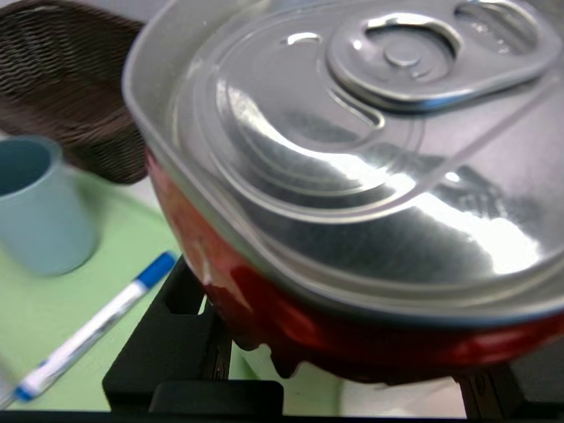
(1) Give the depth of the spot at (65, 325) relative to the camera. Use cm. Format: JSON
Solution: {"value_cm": 31.6}
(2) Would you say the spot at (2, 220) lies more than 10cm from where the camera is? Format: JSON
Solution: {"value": true}
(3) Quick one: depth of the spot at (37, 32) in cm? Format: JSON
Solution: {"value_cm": 51.6}
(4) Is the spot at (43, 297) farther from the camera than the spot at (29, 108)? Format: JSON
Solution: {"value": false}
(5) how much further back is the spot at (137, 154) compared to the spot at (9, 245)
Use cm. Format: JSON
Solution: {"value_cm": 9.6}
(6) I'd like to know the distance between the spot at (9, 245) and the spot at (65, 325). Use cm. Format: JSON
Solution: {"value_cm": 7.7}
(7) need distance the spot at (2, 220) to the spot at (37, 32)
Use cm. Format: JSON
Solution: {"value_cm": 36.2}
